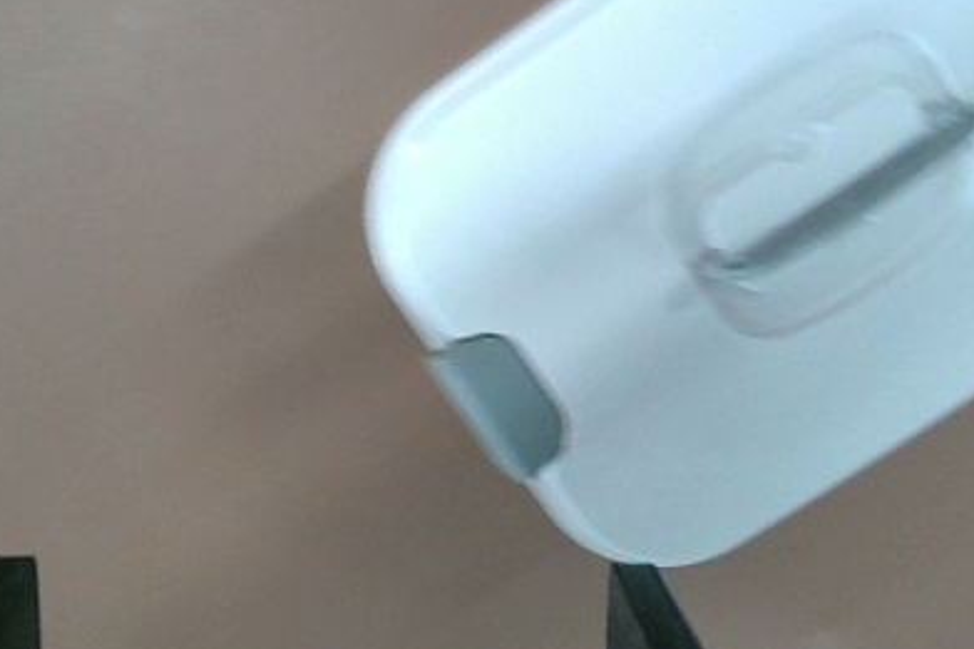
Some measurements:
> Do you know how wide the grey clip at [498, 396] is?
Around 32 millimetres, I'd say.
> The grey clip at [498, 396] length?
It's 62 millimetres long.
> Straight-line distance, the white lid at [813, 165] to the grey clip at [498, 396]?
Best guess: 156 millimetres.
